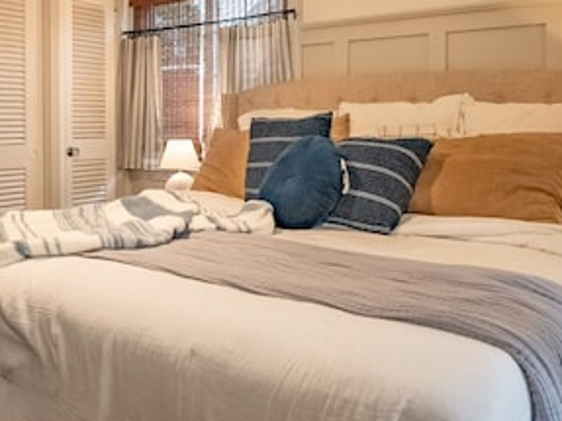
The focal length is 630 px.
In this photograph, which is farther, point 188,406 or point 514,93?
point 514,93

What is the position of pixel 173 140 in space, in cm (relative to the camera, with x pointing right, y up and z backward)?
(-73, 48, -421)

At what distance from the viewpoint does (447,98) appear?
2901 mm

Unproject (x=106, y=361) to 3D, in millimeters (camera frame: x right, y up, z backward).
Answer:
(-372, -315, -1376)

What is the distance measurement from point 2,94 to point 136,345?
2992 millimetres

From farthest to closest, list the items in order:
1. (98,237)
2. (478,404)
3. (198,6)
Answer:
(198,6) > (98,237) > (478,404)

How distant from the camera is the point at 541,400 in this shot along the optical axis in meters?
1.21

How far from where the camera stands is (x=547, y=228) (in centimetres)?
221

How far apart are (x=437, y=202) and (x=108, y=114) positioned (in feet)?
9.23

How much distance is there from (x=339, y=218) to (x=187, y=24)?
2.33 meters

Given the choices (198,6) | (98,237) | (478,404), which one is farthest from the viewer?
(198,6)

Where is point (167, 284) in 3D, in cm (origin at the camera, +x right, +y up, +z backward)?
(-28, -18, -156)

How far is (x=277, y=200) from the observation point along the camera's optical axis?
2441 mm

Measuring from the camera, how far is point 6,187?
12.7 feet

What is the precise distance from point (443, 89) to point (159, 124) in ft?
6.95

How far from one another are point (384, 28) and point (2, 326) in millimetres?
2471

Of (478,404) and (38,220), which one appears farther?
(38,220)

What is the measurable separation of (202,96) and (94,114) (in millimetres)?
854

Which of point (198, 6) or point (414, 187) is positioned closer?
point (414, 187)

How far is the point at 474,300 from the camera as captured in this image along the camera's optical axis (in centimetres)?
142

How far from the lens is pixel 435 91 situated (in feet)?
10.0

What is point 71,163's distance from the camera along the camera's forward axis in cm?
427

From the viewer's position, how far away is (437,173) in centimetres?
255
